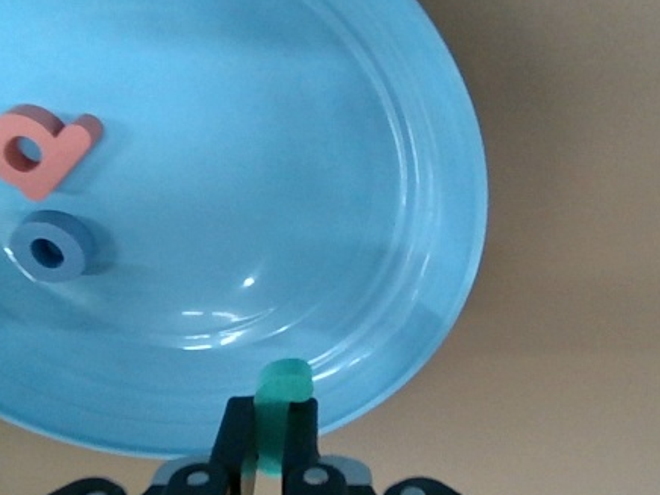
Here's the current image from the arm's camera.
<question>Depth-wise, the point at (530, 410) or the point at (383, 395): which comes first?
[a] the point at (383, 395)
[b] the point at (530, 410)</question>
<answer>a</answer>
